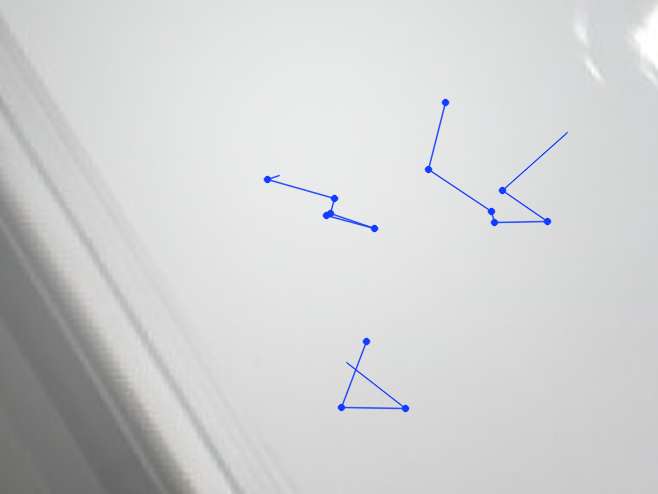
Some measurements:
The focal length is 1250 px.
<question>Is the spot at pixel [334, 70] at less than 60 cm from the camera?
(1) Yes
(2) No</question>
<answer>(1)</answer>
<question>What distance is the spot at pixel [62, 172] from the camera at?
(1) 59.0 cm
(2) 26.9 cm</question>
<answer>(2)</answer>
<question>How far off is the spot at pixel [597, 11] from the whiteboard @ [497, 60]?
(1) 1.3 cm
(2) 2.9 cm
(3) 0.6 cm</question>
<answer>(2)</answer>
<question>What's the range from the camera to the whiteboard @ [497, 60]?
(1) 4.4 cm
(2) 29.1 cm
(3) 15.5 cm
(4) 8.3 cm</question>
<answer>(2)</answer>
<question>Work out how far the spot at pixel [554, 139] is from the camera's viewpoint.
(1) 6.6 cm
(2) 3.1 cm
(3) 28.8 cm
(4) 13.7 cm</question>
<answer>(3)</answer>
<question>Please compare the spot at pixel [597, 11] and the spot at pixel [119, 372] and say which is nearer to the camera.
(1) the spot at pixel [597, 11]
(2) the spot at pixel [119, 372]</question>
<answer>(2)</answer>
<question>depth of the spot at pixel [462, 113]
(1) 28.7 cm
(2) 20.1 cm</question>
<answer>(1)</answer>
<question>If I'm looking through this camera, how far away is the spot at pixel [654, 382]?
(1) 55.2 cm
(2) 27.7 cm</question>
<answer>(2)</answer>
